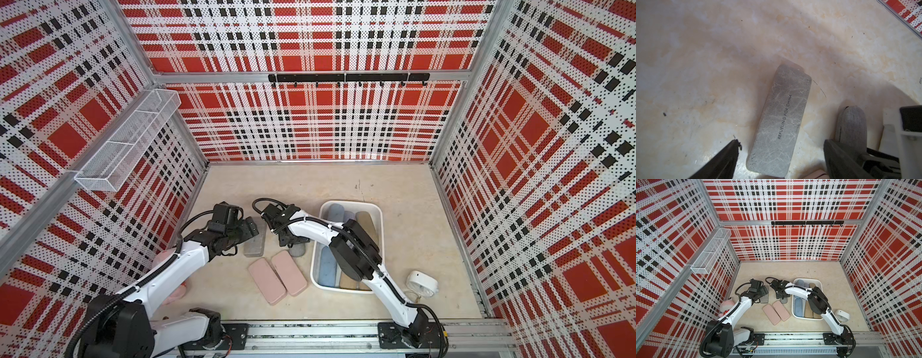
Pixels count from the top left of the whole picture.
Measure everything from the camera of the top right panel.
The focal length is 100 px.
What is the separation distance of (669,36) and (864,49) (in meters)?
0.415

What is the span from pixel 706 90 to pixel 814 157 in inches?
9.06

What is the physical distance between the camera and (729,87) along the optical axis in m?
0.171

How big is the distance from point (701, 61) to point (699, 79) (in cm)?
2.7

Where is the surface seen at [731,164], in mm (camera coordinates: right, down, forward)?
(-41, 60, 84)

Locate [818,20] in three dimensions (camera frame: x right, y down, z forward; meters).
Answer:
(0.093, -0.152, 0.238)

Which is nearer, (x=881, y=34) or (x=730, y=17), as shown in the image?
(x=730, y=17)

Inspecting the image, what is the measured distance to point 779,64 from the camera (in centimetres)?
20.0

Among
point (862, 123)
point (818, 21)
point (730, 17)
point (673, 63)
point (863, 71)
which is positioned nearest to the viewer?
point (673, 63)

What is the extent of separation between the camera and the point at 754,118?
0.583 feet

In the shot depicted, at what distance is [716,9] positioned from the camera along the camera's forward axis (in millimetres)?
178

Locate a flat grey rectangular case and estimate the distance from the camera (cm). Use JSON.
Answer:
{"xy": [781, 118], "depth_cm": 15.7}

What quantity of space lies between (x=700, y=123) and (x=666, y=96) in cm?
5.9

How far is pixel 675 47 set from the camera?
156 millimetres

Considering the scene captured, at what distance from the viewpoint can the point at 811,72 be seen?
0.715 feet

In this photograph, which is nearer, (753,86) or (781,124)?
(781,124)

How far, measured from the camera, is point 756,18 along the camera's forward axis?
0.197 metres

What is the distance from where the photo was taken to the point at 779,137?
153mm
